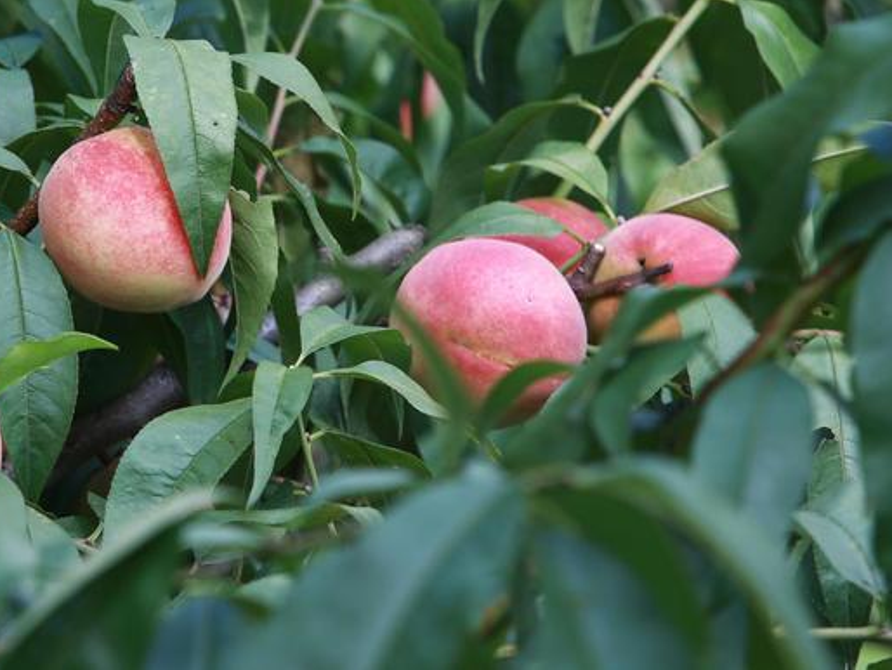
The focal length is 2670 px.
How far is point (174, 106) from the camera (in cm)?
97.5
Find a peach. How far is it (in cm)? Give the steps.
Location: (491, 315)
Edges: (401, 283), (583, 349)
Apparent size = sqrt((583 - 401)^2 + (349 - 283)^2) = 194 px
Real size: about 7.6 cm
Depth = focal length * real size / apparent size = 2670 * 7.6 / 194 = 104.6 cm
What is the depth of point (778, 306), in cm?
77.6
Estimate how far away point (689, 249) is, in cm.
108.0
